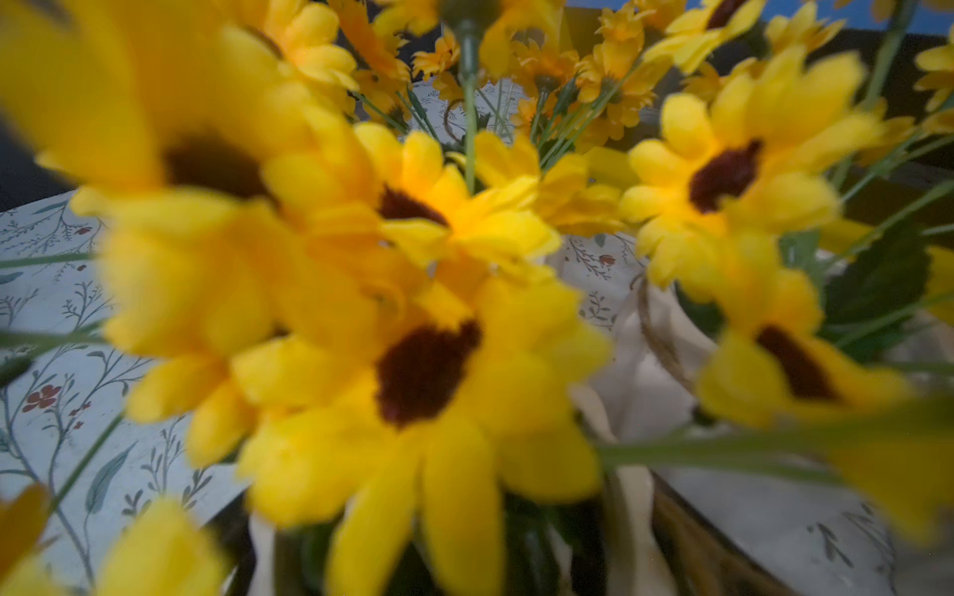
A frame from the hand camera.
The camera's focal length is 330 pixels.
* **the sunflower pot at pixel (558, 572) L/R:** right
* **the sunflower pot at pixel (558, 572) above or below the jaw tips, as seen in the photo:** below
